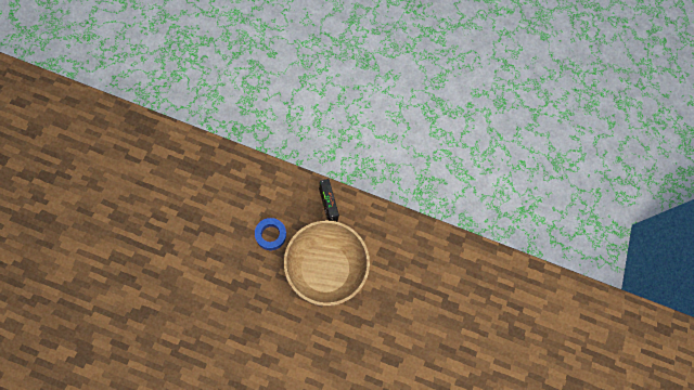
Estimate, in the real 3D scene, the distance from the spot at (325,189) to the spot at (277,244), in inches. 5 inches
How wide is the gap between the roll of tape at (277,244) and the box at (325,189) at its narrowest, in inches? 3 inches
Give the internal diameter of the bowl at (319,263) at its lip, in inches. 5 inches
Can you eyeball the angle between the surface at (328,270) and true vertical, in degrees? 90 deg
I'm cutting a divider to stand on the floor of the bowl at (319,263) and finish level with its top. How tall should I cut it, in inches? 2 inches
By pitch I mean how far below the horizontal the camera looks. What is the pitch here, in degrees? 70 deg
